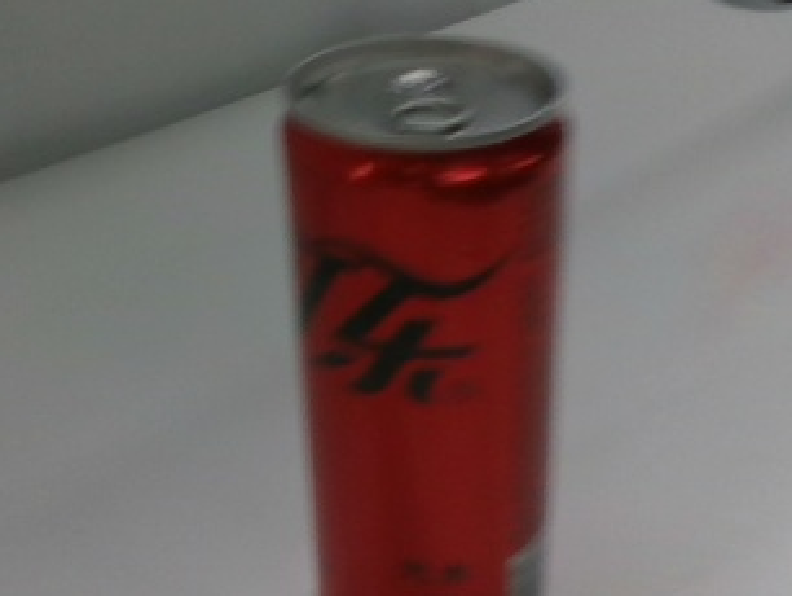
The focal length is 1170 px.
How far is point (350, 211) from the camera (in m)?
0.204
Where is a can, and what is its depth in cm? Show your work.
Location: (410, 542)
Edge pixels: (305, 357), (553, 370)
Size in pixels = √((553 − 305)² + (370 − 357)²) = 248 px
Real size ≈ 4.9 cm
Depth = focal length × real size ÷ size in pixels = 1170 × 4.9 ÷ 248 = 23.1 cm
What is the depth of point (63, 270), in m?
0.433
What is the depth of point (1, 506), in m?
0.339
